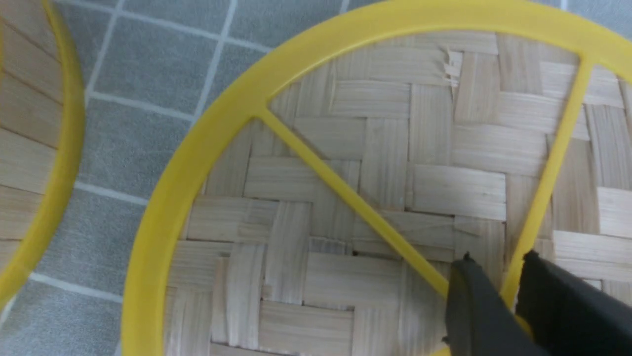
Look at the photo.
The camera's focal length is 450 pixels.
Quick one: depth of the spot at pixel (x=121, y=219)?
The range from the camera to the spot at pixel (x=121, y=219) is 198 millimeters.
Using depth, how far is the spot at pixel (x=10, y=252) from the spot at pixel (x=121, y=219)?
The segment joining the spot at pixel (x=10, y=252) and the spot at pixel (x=121, y=219) has a length of 42 millimeters.
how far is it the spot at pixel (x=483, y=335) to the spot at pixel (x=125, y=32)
From the spot at pixel (x=483, y=335) to the spot at pixel (x=125, y=32) it is 212 millimeters.
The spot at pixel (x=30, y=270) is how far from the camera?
Looking through the camera, the spot at pixel (x=30, y=270) is about 189 millimeters away.
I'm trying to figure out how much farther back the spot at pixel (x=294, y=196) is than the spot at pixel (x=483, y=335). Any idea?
Compared with the spot at pixel (x=483, y=335), the spot at pixel (x=294, y=196) is farther from the lens by 85 millimeters.
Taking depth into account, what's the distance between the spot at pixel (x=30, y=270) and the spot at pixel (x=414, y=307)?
The straight-line distance between the spot at pixel (x=30, y=270) and the spot at pixel (x=414, y=307) is 159 millimeters.
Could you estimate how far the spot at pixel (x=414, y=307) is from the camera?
Along the camera's viewing axis, the spot at pixel (x=414, y=307) is 152 millimeters out.
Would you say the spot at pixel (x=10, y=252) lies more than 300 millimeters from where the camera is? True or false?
False.
